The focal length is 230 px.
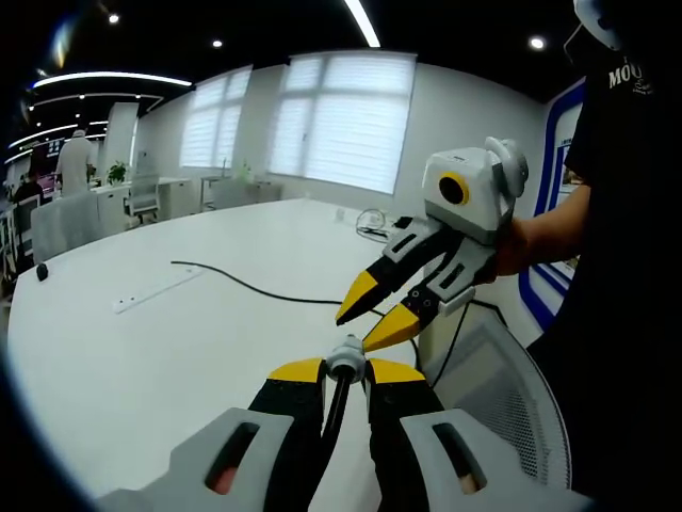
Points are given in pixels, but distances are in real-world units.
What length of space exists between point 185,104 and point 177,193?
97.17 inches

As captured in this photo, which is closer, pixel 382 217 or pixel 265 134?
pixel 382 217

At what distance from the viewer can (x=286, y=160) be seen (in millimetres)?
2654

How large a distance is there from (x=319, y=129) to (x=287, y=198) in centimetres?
98.0

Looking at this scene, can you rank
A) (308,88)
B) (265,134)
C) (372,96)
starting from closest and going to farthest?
(372,96) → (308,88) → (265,134)

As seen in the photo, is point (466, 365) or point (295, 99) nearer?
point (466, 365)

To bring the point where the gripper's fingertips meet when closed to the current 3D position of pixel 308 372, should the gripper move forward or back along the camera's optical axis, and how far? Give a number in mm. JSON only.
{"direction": "back", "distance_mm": 25}

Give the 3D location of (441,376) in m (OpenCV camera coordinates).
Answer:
(0.167, 0.200, 0.323)

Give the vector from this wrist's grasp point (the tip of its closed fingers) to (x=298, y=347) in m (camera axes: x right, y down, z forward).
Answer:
(-0.086, 0.101, 0.267)

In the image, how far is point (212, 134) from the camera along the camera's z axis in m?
3.002

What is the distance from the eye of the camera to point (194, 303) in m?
0.415

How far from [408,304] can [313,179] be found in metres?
2.664

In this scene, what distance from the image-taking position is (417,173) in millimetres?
2134

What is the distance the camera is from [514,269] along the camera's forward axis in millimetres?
189

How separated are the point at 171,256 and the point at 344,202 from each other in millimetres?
2144

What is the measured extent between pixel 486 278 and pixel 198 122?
4882mm

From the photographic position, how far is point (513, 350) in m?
0.216

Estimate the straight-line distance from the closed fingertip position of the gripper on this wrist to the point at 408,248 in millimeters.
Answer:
113

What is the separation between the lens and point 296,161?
2606 mm

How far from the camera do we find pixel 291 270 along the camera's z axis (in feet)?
2.176

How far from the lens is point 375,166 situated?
7.543 ft

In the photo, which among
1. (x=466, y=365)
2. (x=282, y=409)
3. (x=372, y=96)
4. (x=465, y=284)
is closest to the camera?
(x=282, y=409)

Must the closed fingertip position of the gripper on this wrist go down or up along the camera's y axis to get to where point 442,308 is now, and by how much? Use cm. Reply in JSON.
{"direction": "up", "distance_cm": 2.2}

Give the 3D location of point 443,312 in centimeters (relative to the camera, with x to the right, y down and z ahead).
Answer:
(7.5, 4.0, 15.4)

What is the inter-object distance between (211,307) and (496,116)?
2724 mm

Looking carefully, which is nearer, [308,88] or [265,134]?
[308,88]

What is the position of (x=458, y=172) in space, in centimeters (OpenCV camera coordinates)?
(8.2, -6.2, 13.7)
